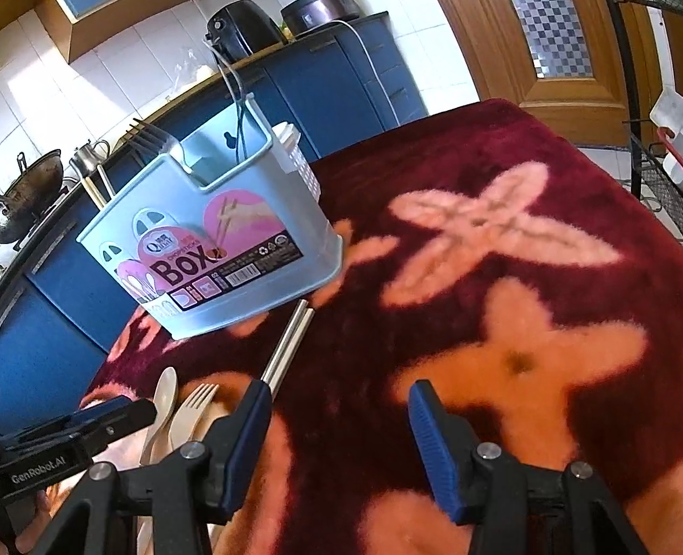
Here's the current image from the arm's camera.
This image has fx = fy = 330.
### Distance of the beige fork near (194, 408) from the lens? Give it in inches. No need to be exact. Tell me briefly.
The camera sees the beige fork near (194, 408) at a depth of 7 inches.

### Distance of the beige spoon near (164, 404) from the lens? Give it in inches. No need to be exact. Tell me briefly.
The camera sees the beige spoon near (164, 404) at a depth of 8 inches.

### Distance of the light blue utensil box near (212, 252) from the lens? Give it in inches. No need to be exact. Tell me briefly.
The camera sees the light blue utensil box near (212, 252) at a depth of 9 inches.

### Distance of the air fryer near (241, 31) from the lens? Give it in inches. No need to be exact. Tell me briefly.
The camera sees the air fryer near (241, 31) at a depth of 36 inches.

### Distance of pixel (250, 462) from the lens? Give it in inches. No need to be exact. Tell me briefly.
The camera sees pixel (250, 462) at a depth of 3 inches.

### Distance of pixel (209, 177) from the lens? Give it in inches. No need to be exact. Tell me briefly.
The camera sees pixel (209, 177) at a depth of 9 inches.

